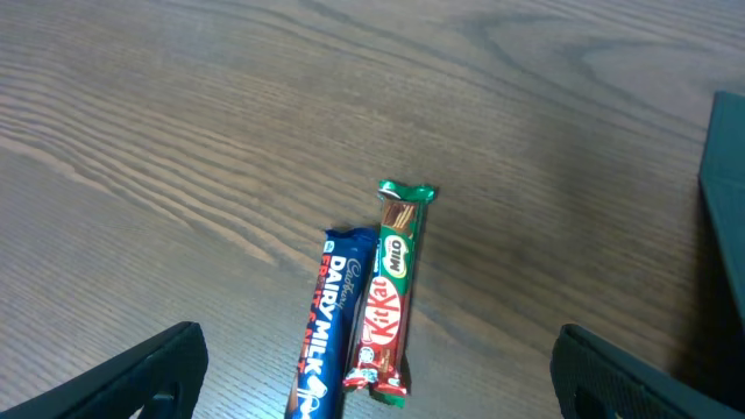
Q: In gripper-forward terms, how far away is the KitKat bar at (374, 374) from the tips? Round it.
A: Approximately 9cm
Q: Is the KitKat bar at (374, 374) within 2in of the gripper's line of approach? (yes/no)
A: No
